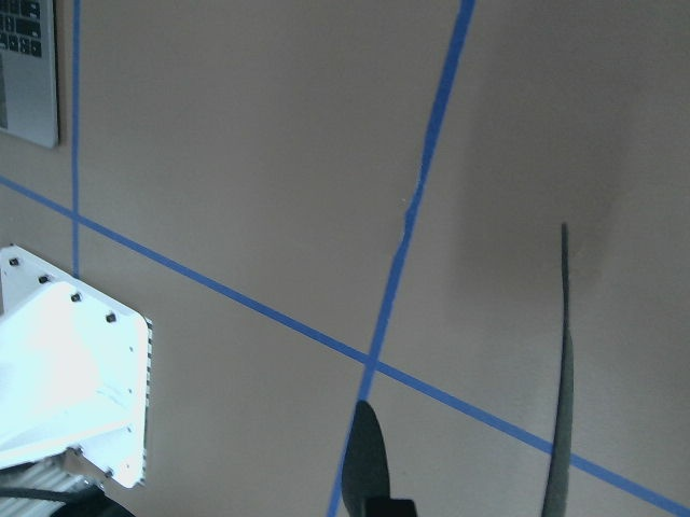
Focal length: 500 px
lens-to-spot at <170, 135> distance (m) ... 0.480
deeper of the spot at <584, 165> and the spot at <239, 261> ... spot at <239, 261>
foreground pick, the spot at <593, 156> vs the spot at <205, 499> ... spot at <593, 156>
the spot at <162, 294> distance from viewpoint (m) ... 0.546
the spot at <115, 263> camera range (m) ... 0.569
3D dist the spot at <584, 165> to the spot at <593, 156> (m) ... 0.007
